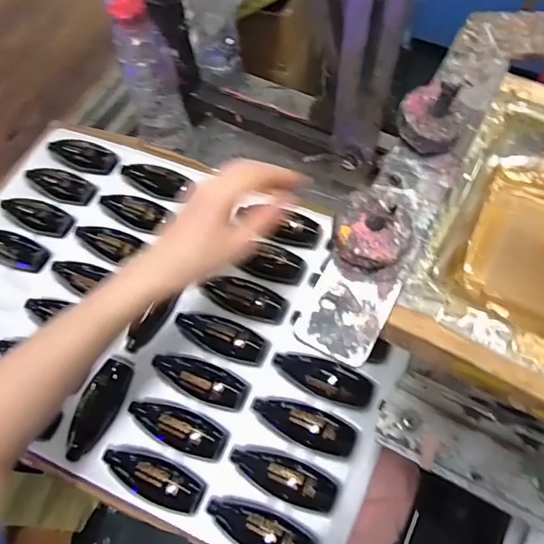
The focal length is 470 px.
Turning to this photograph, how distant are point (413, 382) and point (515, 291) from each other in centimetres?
12.1

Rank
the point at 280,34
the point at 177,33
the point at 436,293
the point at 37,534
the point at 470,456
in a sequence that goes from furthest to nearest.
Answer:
the point at 280,34, the point at 37,534, the point at 177,33, the point at 470,456, the point at 436,293

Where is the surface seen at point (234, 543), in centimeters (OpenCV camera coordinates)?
(-3.4, 24.9, 42.3)

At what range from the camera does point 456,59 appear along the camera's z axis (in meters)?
0.251

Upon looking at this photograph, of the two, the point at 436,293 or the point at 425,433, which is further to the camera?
the point at 425,433

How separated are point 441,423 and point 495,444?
0.037m

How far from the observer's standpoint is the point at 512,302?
0.724ft

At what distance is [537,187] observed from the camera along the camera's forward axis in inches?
9.73

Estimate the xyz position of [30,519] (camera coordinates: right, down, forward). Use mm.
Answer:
(-501, 514, 960)

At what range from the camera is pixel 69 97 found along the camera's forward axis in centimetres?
80.1

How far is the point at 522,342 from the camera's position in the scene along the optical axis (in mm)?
187

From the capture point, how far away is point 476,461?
1.034 feet

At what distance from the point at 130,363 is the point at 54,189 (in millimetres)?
282

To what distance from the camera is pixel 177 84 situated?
58.2 centimetres

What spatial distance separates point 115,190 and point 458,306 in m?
0.508

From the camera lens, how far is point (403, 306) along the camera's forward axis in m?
0.197

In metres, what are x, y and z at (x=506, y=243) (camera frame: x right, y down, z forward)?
(0.118, -0.014, 0.233)

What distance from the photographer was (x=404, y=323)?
0.196 meters

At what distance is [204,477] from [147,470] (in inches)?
2.16

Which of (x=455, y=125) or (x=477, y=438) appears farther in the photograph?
(x=477, y=438)

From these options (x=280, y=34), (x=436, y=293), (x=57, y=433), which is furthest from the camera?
(x=280, y=34)

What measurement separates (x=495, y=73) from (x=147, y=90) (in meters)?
0.439

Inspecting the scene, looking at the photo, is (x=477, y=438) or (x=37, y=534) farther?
(x=37, y=534)
